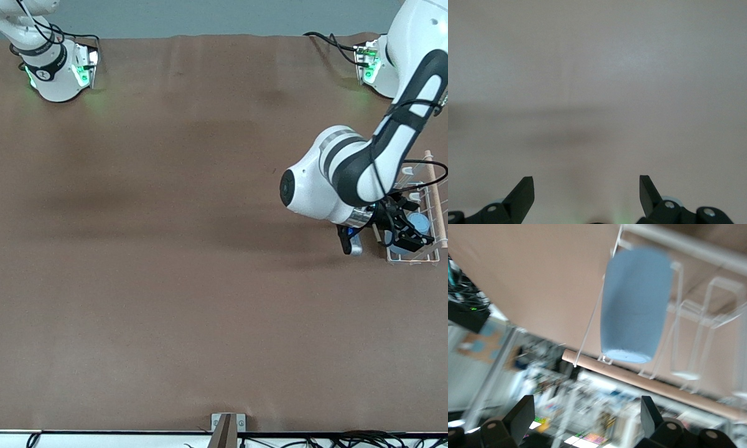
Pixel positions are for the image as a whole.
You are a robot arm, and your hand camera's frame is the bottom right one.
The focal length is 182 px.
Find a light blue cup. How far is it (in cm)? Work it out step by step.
Location: (634, 305)
Endpoints: (624, 361), (644, 248)
Size in pixels = √((644 − 624)² + (361 − 248)²) = 115 px
Actual size ≈ 11.4 cm
Depth = focal length × actual size / size in pixels = 182 × 11.4 / 115 = 18.0 cm
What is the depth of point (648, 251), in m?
0.175
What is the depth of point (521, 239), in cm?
31.3
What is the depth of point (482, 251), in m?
0.387
